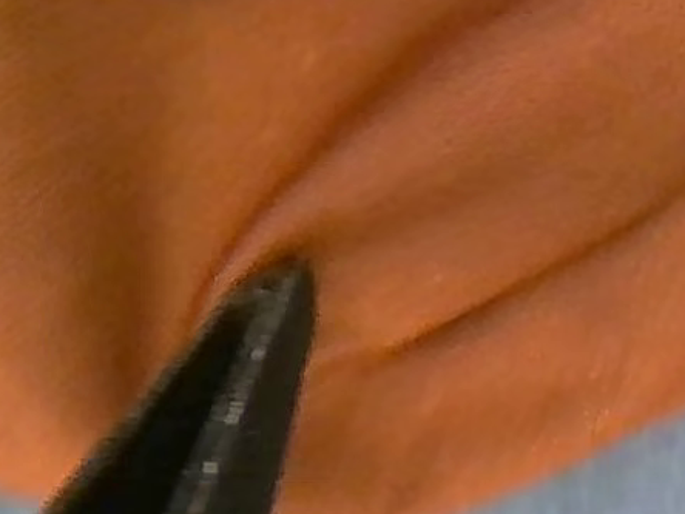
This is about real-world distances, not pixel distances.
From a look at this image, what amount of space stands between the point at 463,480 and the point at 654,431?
0.04m

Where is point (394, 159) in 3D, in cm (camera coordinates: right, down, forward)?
(0.8, -1.4, 14.8)

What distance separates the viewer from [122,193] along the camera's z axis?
0.488ft

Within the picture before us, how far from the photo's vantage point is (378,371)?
6.75 inches

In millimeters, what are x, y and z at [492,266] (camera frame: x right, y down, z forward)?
(24, 2, 159)

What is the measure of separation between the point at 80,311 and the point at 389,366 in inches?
1.96

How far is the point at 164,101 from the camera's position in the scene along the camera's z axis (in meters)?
0.14

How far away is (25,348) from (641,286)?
0.311 ft

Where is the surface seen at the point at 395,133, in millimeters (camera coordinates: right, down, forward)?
(8, -17, 147)

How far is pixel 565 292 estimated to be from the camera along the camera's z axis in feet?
0.55

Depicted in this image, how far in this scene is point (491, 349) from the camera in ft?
0.56

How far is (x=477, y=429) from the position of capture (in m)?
0.17

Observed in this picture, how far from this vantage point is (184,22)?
0.14 meters

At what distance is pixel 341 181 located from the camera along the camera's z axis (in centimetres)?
15.1

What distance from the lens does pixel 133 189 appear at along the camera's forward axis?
0.15 m
